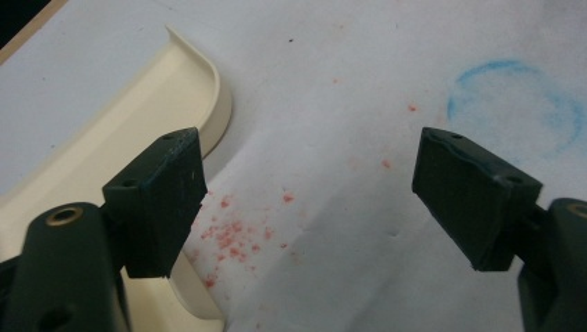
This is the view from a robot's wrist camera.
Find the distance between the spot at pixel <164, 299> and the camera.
Estimated at 13.6 cm.

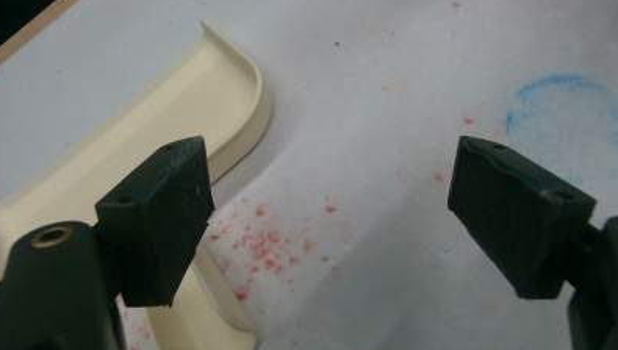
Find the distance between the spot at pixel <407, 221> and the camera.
Estimated at 13.1 cm.

